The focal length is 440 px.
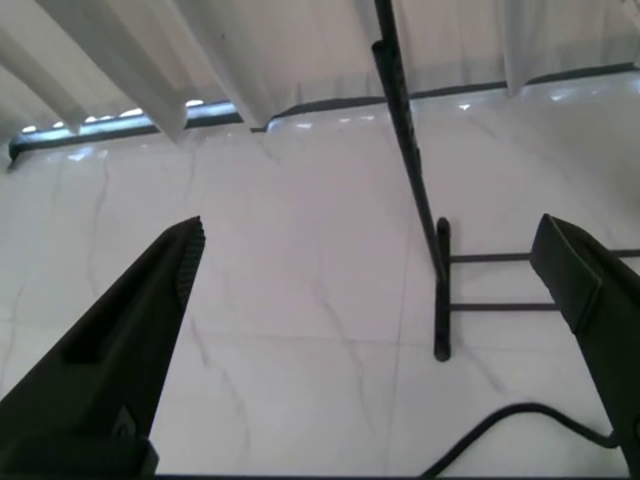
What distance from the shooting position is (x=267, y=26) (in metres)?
1.443

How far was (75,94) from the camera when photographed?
1884 millimetres

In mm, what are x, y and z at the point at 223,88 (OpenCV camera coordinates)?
(-341, -538, 1553)

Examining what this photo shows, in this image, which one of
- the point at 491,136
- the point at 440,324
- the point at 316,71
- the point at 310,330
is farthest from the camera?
the point at 316,71

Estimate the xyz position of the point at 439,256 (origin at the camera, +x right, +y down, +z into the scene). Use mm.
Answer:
(285, 40, 1021)

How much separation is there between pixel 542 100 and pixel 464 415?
102.3 centimetres

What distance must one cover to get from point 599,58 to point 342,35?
31.89 inches

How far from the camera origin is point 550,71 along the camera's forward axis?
137.0 centimetres

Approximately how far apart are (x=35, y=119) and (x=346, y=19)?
1.578 metres

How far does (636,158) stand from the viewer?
1.170m

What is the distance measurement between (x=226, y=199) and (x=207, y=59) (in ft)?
1.554

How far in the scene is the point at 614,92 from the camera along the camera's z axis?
4.287 feet

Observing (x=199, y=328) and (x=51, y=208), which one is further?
(x=51, y=208)

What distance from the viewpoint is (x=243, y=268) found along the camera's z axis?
1.397 m

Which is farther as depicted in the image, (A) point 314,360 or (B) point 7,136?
(B) point 7,136

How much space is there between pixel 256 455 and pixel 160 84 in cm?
137.0

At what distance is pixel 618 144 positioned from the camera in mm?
1209

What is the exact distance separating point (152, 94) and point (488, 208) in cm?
128.7

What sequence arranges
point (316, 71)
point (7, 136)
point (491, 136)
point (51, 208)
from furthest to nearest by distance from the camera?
point (7, 136) > point (51, 208) > point (316, 71) > point (491, 136)

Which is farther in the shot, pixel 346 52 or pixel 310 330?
pixel 346 52

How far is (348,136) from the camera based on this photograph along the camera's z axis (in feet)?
5.147

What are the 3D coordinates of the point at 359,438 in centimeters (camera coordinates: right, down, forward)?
(9.6, 47.4, 102.6)

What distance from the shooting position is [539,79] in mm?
1394
